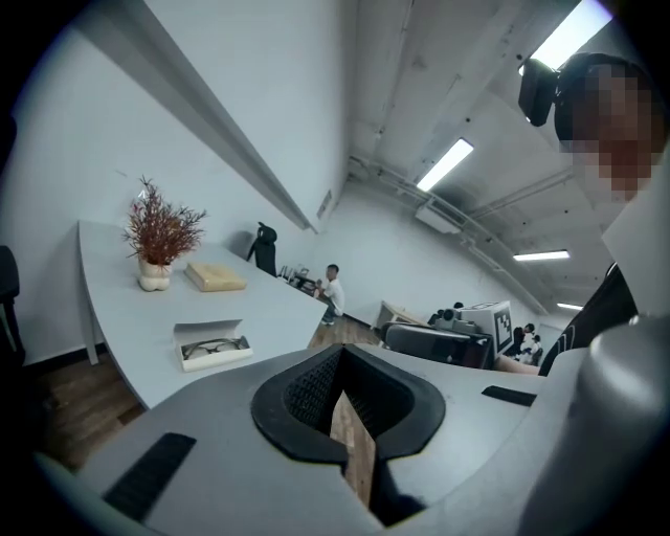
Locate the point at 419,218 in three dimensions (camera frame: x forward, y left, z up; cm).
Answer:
(344.1, -192.4, 117.2)

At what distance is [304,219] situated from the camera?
252.2 centimetres

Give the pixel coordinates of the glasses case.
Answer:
[213, 344]

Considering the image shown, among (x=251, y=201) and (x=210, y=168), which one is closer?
(x=210, y=168)

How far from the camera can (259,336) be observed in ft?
1.399

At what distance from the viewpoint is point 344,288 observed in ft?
11.921

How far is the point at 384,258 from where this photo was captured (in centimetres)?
360.1

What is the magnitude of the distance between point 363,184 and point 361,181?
0.320 ft

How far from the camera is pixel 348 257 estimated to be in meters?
3.625

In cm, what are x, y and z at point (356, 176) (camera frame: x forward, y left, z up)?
(346.2, -43.0, 217.9)

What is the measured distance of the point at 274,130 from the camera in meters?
0.896

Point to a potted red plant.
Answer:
(159, 236)

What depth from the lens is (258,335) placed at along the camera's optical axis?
42.9 cm

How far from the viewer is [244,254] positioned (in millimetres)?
1585

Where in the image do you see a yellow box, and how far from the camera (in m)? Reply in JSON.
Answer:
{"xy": [217, 275], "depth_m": 0.534}

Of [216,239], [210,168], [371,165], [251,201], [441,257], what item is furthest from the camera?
[441,257]

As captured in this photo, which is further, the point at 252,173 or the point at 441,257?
the point at 441,257

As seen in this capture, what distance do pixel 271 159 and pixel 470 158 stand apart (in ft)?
9.428

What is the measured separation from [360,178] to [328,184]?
4.379 feet

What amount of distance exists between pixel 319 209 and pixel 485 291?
486.0 centimetres
